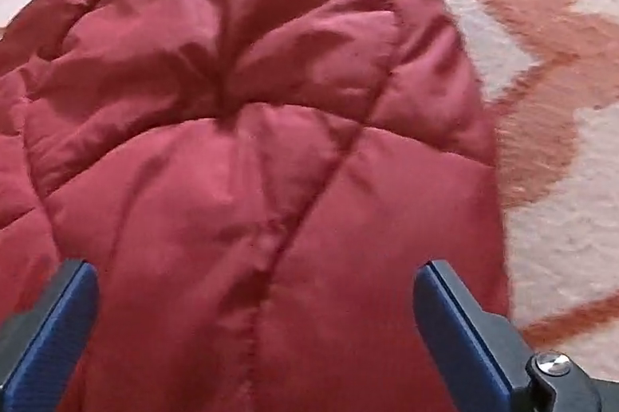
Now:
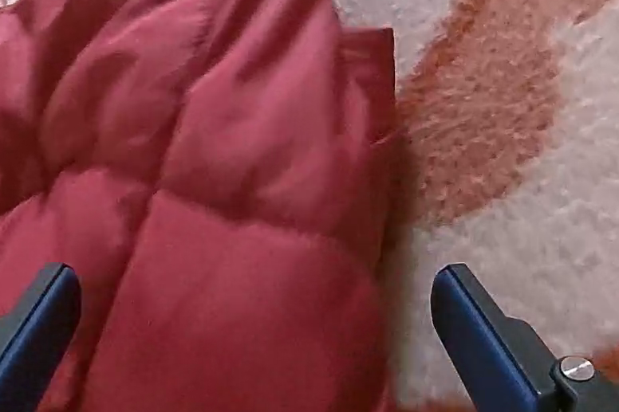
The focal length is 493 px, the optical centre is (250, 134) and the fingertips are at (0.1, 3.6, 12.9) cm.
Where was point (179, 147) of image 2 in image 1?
[393, 102]
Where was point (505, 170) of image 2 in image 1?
[538, 186]
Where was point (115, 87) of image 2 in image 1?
[330, 53]
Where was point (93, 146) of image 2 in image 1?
[298, 88]
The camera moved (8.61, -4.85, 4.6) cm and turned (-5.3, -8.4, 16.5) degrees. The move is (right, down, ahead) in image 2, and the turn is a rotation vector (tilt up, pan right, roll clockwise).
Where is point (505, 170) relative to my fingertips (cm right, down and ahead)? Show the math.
In image 1: (538, 186)
Lens distortion: too large to triangulate
Estimated depth ≈ 13.8 cm
Right of the camera ≈ 7.9 cm
Down from the camera ≈ 1.1 cm
From the fingertips = (right, down, depth) - fingertips = (7.9, 1.1, 13.8) - (0.1, 3.6, 12.9) = (7.8, -2.5, 0.9) cm
Is that point where the fingertips would close? no
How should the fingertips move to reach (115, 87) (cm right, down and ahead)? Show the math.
In image 1: (330, 53)
Lens distortion: small
Without the rotation = (330, 53) rotated by (5.3, 8.4, -16.5) degrees = (373, -29)
Shift in x = 373 - 115 = 258 px
Pixels from centre = 373 - 250 = 123 px
Depth = (focal length × move right - pixels from centre × move ahead) / shift = (493 × 8.61 - 123 × 4.6) / 258 = (4244.73 - 565.8) / 258 = 3678.93 / 258 = 14.3 cm
Right of the camera = (x - centre x) × depth / focal length = (115 - 250) × 14.3 / 493 = -3.9 cm
Down from the camera = (y - centre y) × depth / focal length = (87 - 134) × 14.3 / 493 = -1.4 cm
From the fingertips = (right, down, depth) - fingertips = (-3.9, -1.4, 14.3) - (0.1, 3.6, 12.9) = (-4.0, -5.0, 1.4) cm
Is that point where the fingertips would close? no
